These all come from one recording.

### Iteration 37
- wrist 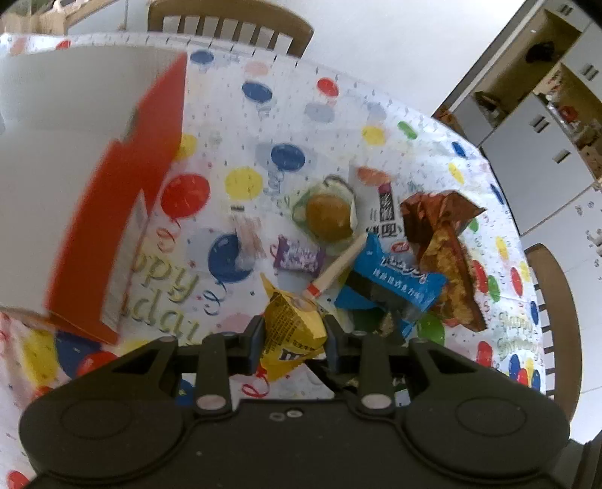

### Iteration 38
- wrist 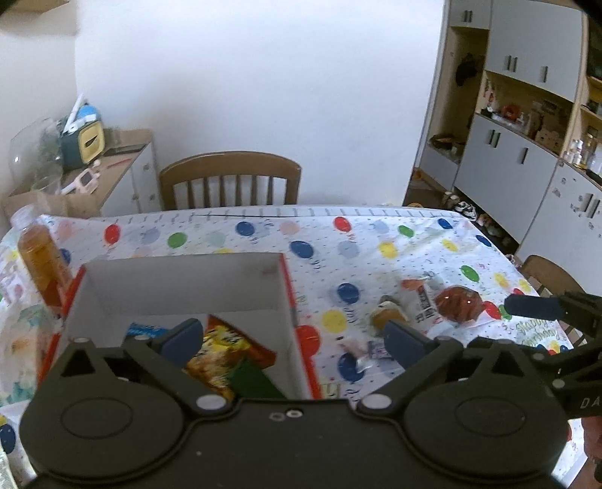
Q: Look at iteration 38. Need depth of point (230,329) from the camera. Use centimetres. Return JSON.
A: {"value_cm": 32.2}
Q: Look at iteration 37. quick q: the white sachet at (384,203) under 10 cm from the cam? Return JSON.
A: {"value": false}
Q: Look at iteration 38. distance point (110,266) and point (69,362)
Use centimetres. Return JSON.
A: {"value_cm": 29.7}
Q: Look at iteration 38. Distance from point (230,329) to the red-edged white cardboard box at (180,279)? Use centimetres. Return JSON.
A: {"value_cm": 9.2}
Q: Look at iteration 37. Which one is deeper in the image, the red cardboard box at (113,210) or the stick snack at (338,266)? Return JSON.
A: {"value": "stick snack"}
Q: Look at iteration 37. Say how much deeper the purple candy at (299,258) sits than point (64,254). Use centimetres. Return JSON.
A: {"value_cm": 14.8}
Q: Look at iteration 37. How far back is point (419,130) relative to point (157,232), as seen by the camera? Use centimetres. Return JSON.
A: {"value_cm": 22.6}
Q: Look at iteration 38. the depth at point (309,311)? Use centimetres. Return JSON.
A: {"value_cm": 41.1}
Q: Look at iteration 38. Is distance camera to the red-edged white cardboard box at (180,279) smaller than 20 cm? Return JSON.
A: {"value": false}
